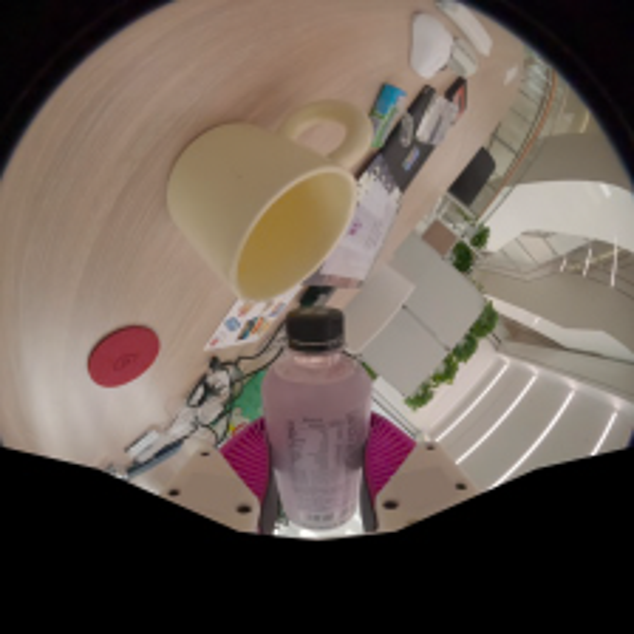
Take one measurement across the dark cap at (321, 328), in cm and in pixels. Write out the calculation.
Physical size: about 2.3 cm
Edge pixels: (287, 328), (343, 328)
Size in the image = 343 - 287 = 56 px
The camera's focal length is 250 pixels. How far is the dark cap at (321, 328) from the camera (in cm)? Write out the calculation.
Depth = focal length * physical size / size in the image = 250 * 2.3 / 56 = 10.3 cm
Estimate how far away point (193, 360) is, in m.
0.31
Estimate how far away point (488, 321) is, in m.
2.60
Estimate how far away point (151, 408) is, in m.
0.29
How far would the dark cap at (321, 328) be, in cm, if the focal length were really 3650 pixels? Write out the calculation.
Depth = focal length * physical size / size in the image = 3650 * 2.3 / 56 = 149.9 cm
